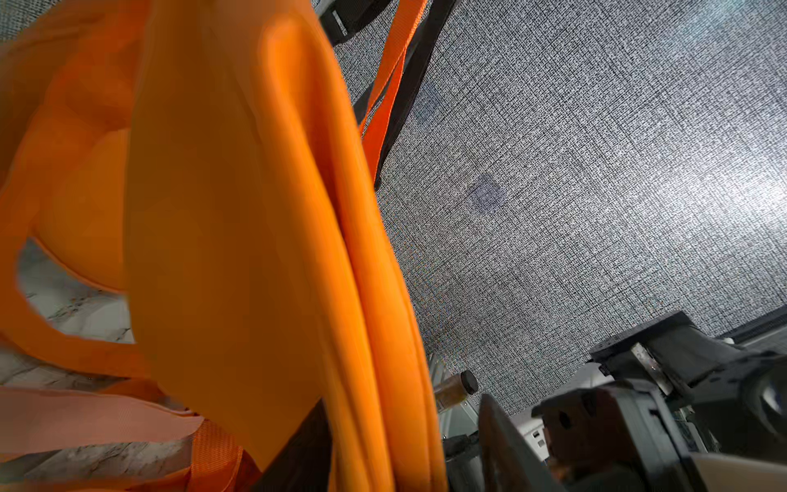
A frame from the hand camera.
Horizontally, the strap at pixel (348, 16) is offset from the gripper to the left.
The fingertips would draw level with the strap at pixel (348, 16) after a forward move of 22 cm.
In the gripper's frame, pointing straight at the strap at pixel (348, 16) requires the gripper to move up.
